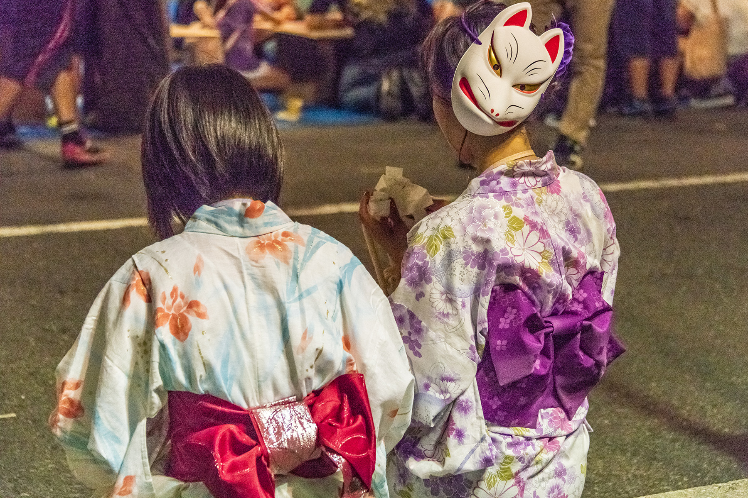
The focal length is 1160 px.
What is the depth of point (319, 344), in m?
2.099
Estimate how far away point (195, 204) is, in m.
2.139
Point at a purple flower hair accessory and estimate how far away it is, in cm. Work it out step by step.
Pixel: (565, 46)
Edge pixels: (562, 74), (564, 22)
Apparent span = √((564 - 562)² + (74 - 22)²) = 52 px
Real span ≈ 10.7 cm
Depth = focal length · real span / apparent span = 1160 · 10.7 / 52 = 238.7 cm
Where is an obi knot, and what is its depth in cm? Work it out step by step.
Pixel: (544, 354)
Edge pixels: (482, 408), (604, 300)
Apparent span = √((604 - 482)² + (408 - 300)²) = 163 px
Real span ≈ 33.5 cm
Depth = focal length · real span / apparent span = 1160 · 33.5 / 163 = 238.4 cm
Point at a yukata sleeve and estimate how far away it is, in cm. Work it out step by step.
Pixel: (441, 352)
Edge pixels: (437, 225), (446, 473)
Apparent span = √((446 - 437)² + (473 - 225)²) = 248 px
Real span ≈ 50.1 cm
Depth = focal length · real span / apparent span = 1160 · 50.1 / 248 = 234.3 cm
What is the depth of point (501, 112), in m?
2.321
